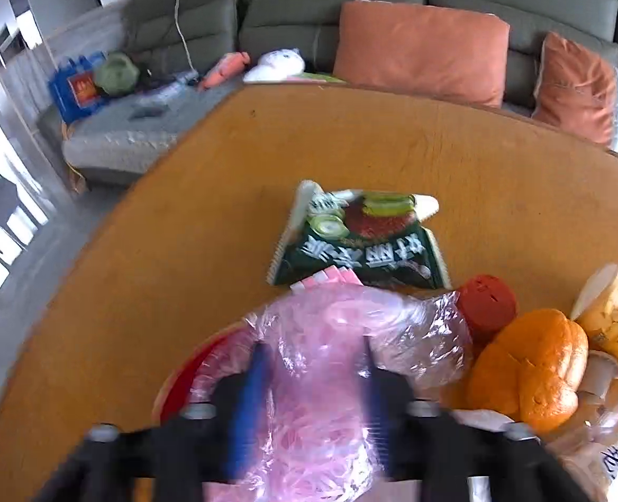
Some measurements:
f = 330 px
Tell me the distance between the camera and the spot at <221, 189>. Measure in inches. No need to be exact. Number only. 11
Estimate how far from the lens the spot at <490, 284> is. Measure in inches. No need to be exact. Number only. 6
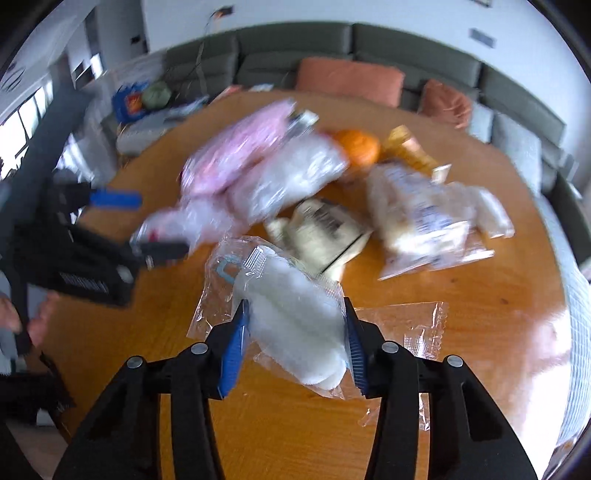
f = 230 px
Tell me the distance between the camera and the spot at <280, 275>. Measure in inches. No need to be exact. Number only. 5
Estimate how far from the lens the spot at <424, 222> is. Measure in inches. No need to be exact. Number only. 6
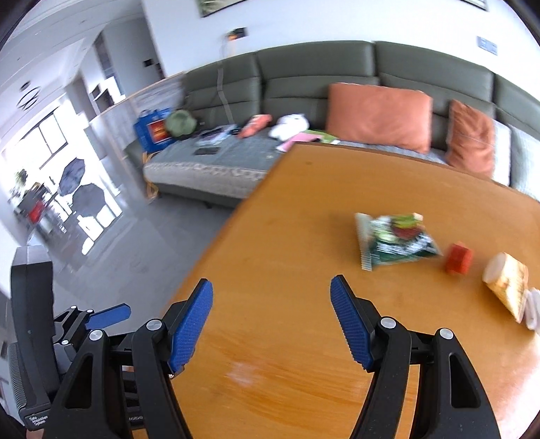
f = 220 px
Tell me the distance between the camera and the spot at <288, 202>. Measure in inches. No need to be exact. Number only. 14
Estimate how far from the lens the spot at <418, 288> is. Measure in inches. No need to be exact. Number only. 8
